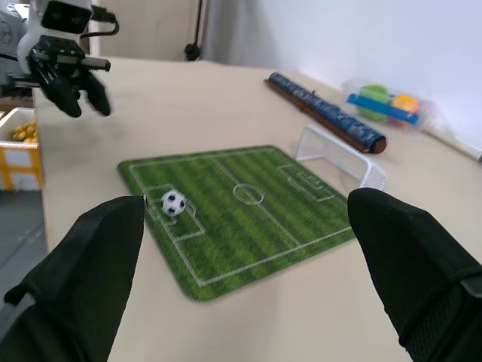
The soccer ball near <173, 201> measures 23 millimeters across.
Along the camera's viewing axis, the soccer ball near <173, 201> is 281 millimeters out.
